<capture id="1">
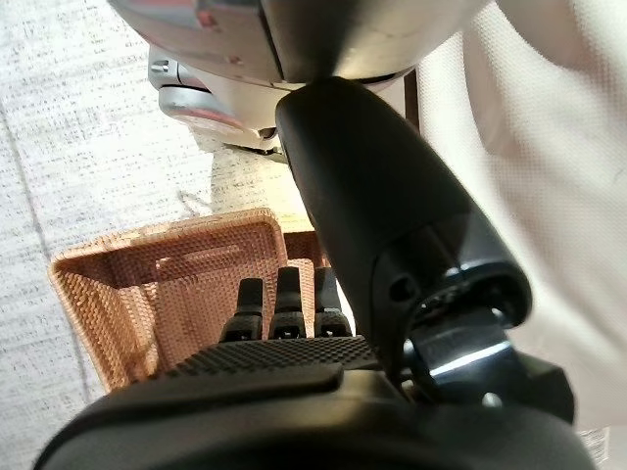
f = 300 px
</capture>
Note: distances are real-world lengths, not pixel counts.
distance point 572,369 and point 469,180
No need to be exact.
220 millimetres
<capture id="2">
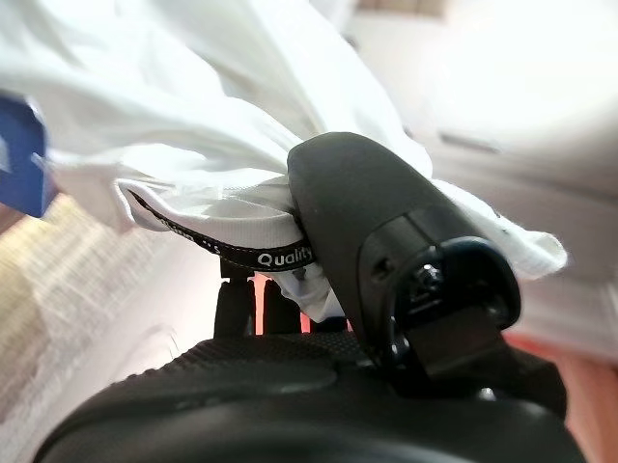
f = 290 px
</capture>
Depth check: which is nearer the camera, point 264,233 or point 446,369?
point 446,369
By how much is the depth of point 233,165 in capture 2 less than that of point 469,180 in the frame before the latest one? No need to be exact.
200 millimetres
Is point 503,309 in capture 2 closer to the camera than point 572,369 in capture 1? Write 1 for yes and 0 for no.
1
